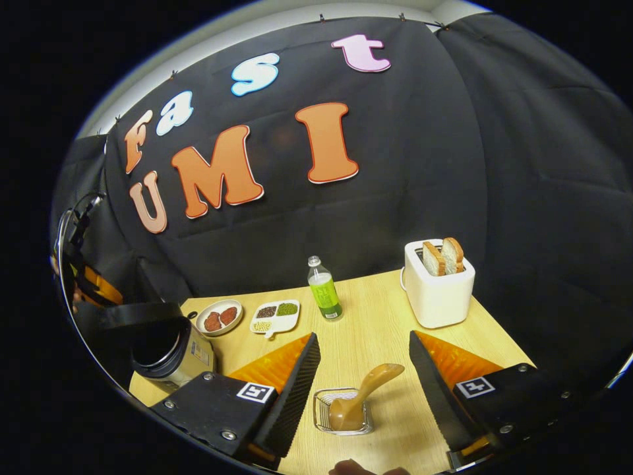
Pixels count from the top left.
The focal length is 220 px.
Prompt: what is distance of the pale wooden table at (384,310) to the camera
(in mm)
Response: The camera is 507 mm from the pale wooden table at (384,310).

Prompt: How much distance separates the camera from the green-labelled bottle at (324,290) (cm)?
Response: Estimated at 49.8 cm.

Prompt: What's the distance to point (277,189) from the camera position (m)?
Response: 0.676 m from the camera.

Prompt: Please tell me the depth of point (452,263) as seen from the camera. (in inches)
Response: Around 14.1 in.

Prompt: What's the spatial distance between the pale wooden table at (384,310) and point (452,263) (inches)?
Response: About 9.4 in.

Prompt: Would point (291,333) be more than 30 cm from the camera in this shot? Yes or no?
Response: yes

